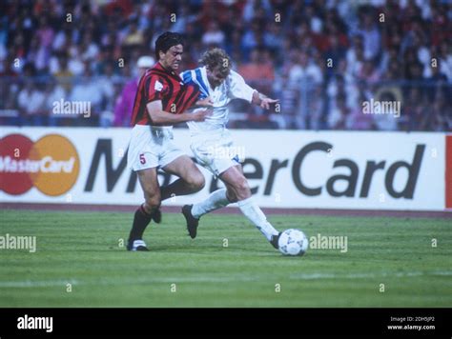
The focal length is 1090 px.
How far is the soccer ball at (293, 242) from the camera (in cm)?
1201.6
